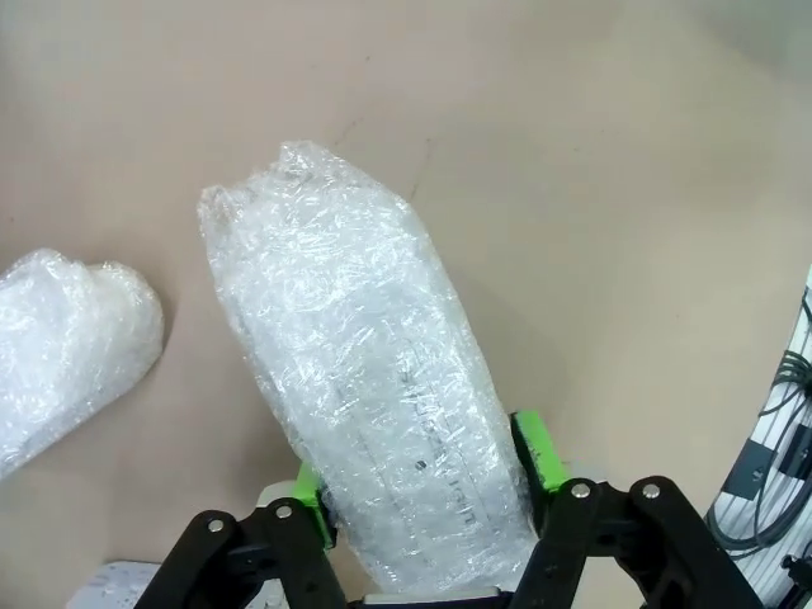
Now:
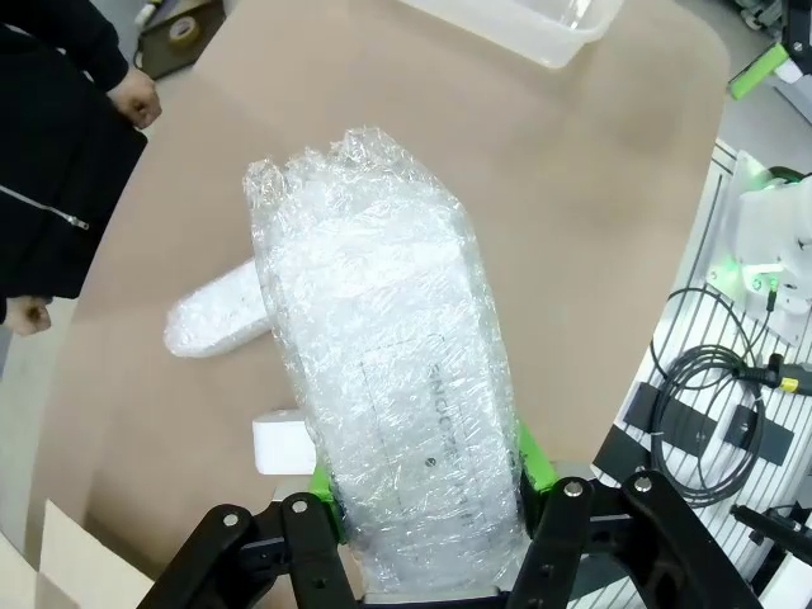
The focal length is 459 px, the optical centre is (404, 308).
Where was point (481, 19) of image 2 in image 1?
out of view
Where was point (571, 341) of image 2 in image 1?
[641, 427]
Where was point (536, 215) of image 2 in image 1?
[583, 165]
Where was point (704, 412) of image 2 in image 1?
[761, 441]
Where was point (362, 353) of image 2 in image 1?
moved
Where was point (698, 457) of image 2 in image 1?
[749, 499]
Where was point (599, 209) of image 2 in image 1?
[699, 158]
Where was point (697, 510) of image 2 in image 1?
[736, 555]
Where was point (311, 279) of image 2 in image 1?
moved
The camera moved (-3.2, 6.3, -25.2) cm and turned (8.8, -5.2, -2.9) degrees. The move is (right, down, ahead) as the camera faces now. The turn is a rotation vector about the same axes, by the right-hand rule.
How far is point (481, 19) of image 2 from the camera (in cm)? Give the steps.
In image 1: out of view, so can't triangulate
Depth by eye ≈ 40.1 cm
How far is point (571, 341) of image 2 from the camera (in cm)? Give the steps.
In image 1: (641, 427)
Lens distortion: too large to triangulate
Depth by eye ≈ 43.3 cm
